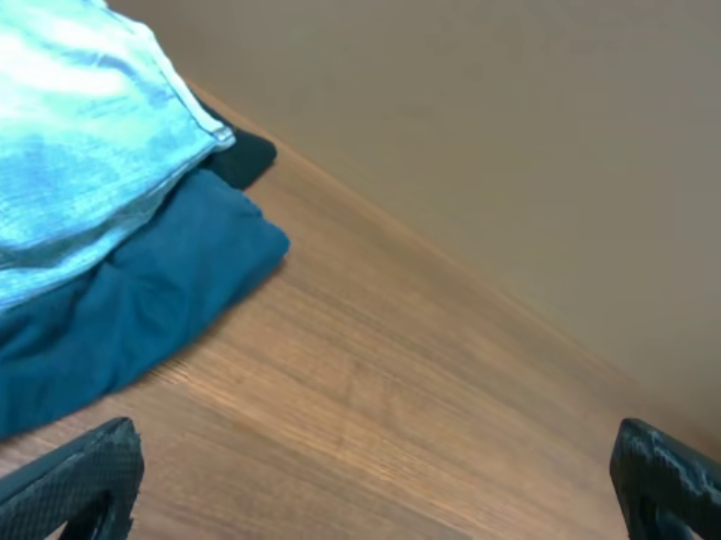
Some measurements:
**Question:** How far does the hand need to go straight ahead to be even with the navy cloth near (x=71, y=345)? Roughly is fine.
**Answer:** Looks like 125 millimeters.

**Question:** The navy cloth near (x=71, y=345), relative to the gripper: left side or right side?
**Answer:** From what I can see, left.

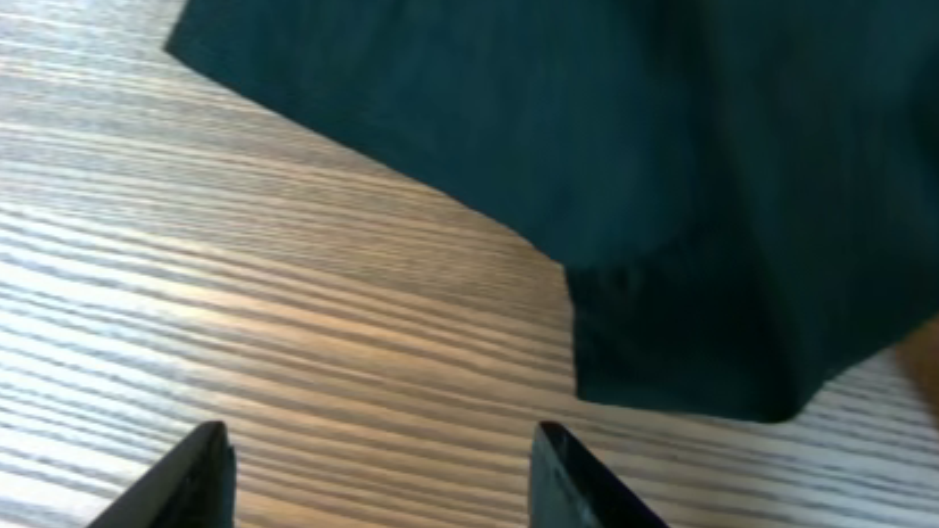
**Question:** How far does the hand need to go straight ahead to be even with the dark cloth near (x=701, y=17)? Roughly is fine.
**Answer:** Looks like 170 millimeters.

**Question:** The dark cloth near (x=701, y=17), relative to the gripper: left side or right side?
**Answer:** From what I can see, right.

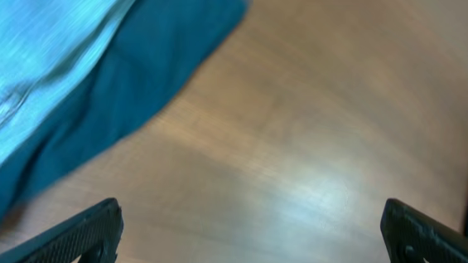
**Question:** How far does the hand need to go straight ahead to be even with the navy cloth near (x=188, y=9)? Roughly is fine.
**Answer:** Looks like 206 millimeters.

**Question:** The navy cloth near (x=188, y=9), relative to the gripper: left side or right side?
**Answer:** From what I can see, left.

